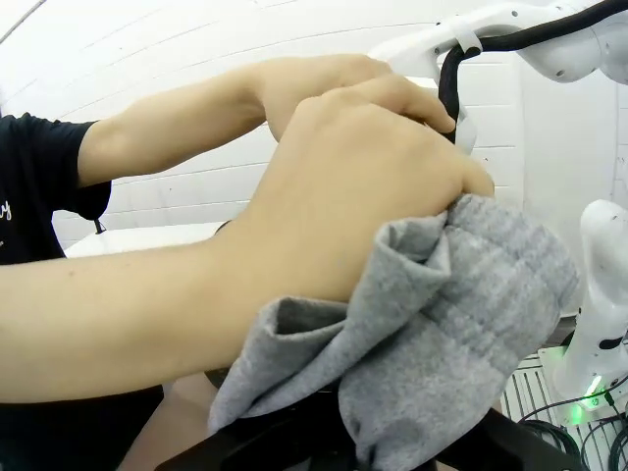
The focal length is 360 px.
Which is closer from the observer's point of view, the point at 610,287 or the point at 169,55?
the point at 610,287

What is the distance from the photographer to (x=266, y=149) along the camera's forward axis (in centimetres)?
173.6

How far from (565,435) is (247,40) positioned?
1.92 metres

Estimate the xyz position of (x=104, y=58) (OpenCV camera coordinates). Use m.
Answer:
(-1.285, -1.119, 1.715)

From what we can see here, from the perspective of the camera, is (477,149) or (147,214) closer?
(477,149)

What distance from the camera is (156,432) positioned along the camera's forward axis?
1.642ft

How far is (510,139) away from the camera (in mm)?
1478

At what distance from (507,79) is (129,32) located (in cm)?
205.7

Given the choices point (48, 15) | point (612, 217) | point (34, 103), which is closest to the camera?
point (612, 217)

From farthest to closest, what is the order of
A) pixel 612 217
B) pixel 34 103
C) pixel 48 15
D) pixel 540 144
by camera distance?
1. pixel 34 103
2. pixel 48 15
3. pixel 540 144
4. pixel 612 217

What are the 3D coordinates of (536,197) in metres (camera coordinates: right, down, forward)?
(1.089, -0.205, 1.482)

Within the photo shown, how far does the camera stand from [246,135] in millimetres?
1732

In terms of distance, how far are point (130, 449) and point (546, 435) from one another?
29.56 inches

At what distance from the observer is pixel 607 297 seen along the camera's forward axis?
0.47 meters

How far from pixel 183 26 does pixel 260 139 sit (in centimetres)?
78.5

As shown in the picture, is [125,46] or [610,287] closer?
[610,287]

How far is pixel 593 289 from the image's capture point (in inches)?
19.33

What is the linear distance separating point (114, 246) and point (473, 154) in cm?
171.0

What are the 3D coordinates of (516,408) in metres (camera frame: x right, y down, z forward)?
(0.417, 0.345, 0.582)

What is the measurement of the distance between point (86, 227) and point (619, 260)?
288.2 cm

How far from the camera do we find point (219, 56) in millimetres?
1609

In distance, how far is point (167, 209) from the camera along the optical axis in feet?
6.64

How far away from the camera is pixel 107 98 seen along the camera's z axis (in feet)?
5.97
